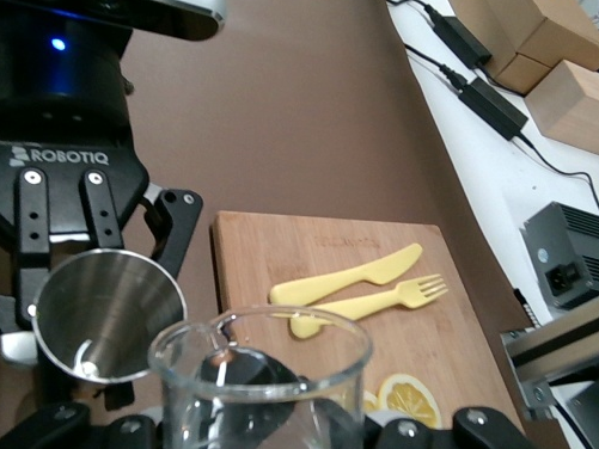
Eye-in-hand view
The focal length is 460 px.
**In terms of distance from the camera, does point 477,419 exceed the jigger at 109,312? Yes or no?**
no

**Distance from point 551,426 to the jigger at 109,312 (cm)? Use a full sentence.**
In the real scene, the jigger at 109,312 and point 551,426 are separated by 41.7 centimetres, point to point.

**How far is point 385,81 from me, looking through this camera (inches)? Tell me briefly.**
The camera is separated from point 385,81 by 25.2 inches.

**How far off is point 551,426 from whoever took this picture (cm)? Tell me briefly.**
Point 551,426 has a depth from the camera of 41.9 centimetres.

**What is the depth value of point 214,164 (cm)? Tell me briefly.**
Measured from the camera, point 214,164 is 42.9 centimetres away.

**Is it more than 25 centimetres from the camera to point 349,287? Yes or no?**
yes

